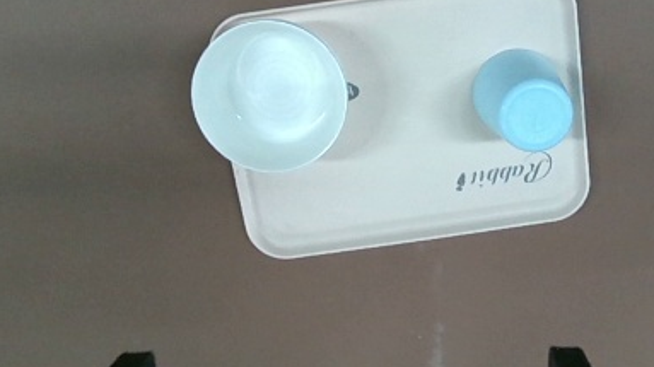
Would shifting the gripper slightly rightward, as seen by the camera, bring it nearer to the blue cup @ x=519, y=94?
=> yes
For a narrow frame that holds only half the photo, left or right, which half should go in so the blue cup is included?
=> right
